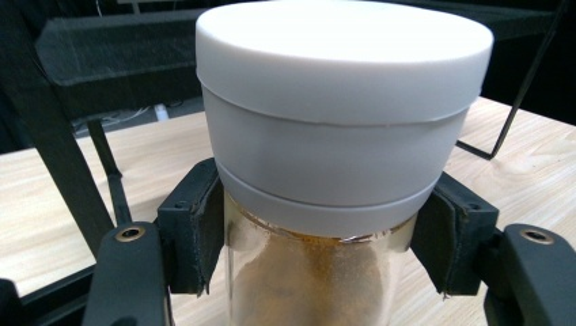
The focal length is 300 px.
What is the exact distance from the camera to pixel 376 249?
0.245ft

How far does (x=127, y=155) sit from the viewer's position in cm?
32.8

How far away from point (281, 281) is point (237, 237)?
0.017m

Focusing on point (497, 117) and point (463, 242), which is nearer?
point (463, 242)

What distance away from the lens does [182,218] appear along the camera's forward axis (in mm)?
73

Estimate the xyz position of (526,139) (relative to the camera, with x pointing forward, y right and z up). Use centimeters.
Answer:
(36.5, 29.7, 3.0)

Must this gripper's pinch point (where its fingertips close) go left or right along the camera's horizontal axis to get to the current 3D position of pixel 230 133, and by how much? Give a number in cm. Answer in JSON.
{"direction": "left", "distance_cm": 2.2}

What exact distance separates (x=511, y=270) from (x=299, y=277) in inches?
1.84

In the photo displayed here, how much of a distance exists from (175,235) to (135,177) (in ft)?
0.827

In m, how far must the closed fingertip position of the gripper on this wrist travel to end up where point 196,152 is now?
0.253

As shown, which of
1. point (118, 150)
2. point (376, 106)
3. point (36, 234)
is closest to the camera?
point (376, 106)

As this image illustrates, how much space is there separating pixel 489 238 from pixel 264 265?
0.058 meters

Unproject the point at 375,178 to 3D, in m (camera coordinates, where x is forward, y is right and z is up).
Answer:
(0.062, 0.018, -0.003)

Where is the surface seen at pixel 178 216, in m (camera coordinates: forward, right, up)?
(0.073, -0.027, -0.013)

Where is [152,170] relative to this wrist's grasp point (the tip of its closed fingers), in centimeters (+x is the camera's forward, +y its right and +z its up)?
(19.2, -15.0, 0.0)

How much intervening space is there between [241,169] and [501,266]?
0.064m

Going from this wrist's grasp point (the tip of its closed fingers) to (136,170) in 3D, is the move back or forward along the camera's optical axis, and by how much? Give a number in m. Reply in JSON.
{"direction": "forward", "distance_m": 0.191}

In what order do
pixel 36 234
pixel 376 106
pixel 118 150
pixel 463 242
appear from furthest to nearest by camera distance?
pixel 118 150 > pixel 36 234 > pixel 463 242 > pixel 376 106

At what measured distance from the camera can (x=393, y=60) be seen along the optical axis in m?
0.048

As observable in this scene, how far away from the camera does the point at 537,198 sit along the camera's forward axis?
0.267 metres

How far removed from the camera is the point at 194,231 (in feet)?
0.244

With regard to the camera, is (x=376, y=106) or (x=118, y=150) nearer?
(x=376, y=106)

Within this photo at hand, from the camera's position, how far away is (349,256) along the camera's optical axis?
73mm

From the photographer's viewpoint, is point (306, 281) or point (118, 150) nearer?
point (306, 281)

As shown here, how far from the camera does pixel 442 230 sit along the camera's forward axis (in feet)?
0.261

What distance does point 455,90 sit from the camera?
0.054 metres

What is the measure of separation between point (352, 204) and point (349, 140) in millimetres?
17
